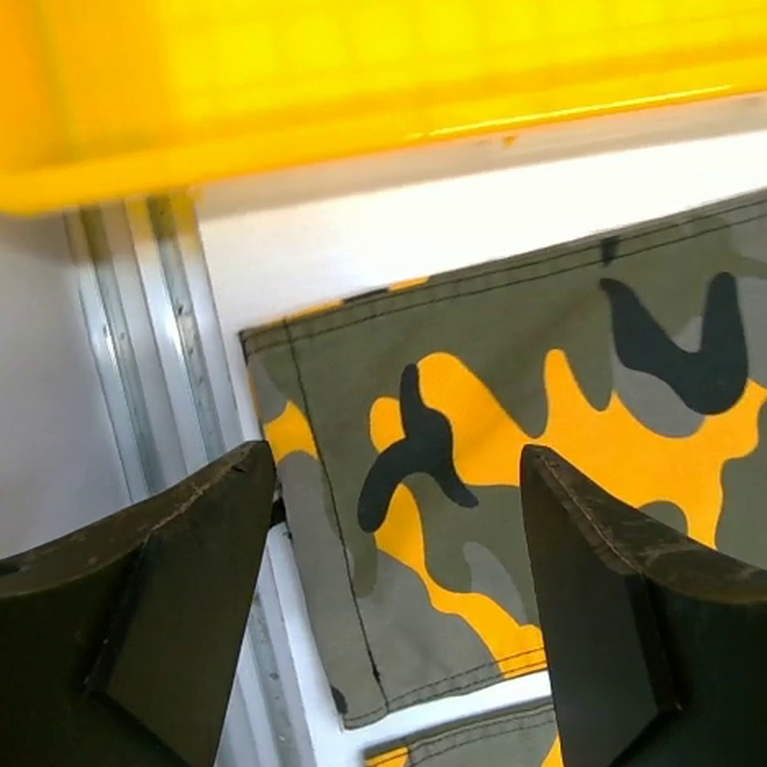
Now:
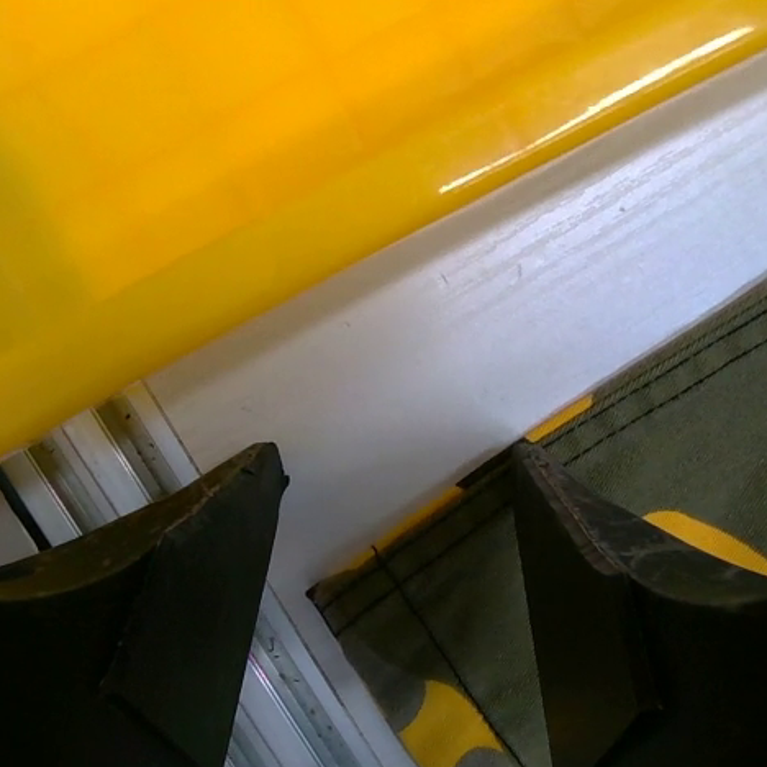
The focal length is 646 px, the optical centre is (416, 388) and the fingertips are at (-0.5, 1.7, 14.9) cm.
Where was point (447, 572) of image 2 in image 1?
[321, 342]
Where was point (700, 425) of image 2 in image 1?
[482, 313]
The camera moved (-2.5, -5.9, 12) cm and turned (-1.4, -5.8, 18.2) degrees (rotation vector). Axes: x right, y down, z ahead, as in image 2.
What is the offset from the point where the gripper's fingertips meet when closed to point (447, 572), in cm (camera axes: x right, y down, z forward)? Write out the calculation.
Match in image 1: (321, 342)
Lens distortion: small
With the camera's turn undone = (321, 342) rotated by (1.4, 5.8, -18.2) degrees = (374, 348)
Parallax in y = 348 - 572 = -224 px
Pixels from centre = 348 - 388 = -40 px
Depth = (focal length · move down - pixels from centre · move ahead) / parallax = (646 · (-5.9) - (-40) · 12) / (-224) = (-3811.4 - (-480)) / (-224) = -3331.4 / (-224) = 14.9 cm
Right of the camera = (x - centre x) · depth / focal length = (447 - 416) · 14.9 / 646 = 0.7 cm
Down from the camera = (y - centre y) · depth / focal length = (572 - 388) · 14.9 / 646 = 4.2 cm
From the fingertips = (right, down, depth) - fingertips = (0.7, 4.2, 14.9) - (-0.5, 1.7, 14.9) = (1.2, 2.5, 0.0) cm
Would the fingertips close on that exact spot? maybe
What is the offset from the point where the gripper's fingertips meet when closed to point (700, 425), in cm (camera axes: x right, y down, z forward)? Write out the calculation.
Match in image 1: (482, 313)
Lens distortion: small
With the camera's turn undone = (482, 313) rotated by (1.4, 5.8, -18.2) degrees = (518, 268)
Parallax in x = 518 - 700 = -182 px
Pixels from centre = 518 - 416 = 102 px
Depth = (focal length · move right - pixels from centre · move ahead) / parallax = (646 · (-2.5) - 102 · 12) / (-182) = (-1615 - 1224) / (-182) = -2839 / (-182) = 15.6 cm
Right of the camera = (x - centre x) · depth / focal length = (700 - 416) · 15.6 / 646 = 6.9 cm
Down from the camera = (y - centre y) · depth / focal length = (425 - 388) · 15.6 / 646 = 0.9 cm
From the fingertips = (right, down, depth) - fingertips = (6.9, 0.9, 15.6) - (-0.5, 1.7, 14.9) = (7.4, -0.8, 0.7) cm
Would the fingertips close on that exact spot? no
